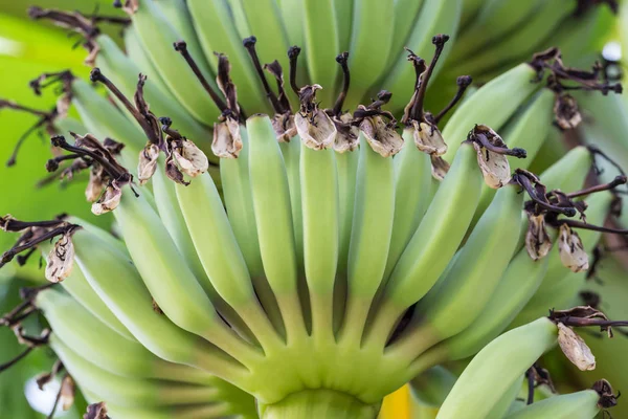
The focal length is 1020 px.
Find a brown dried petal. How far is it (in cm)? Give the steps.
Location: (61, 260)
Edges: (53, 282), (68, 234)
Size in the image = √((68 - 53)² + (282 - 234)²) = 50 px
Actual size ≈ 2.7 cm
Depth = focal length × actual size / size in the image = 1020 × 2.7 / 50 = 55.1 cm
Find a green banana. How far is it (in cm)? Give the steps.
Location: (275, 220)
Edges: (256, 115), (294, 337)
Size in the image = √((294 - 256)² + (337 - 115)²) = 225 px
Actual size ≈ 12.2 cm
Depth = focal length × actual size / size in the image = 1020 × 12.2 / 225 = 55.3 cm
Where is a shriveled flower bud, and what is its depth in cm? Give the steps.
Location: (314, 122)
Edges: (305, 86), (321, 149)
Size in the image = √((321 - 305)² + (149 - 86)²) = 65 px
Actual size ≈ 3.5 cm
Depth = focal length × actual size / size in the image = 1020 × 3.5 / 65 = 54.9 cm
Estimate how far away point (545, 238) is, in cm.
58.9
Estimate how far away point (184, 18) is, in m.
0.70
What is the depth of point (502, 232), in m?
0.57
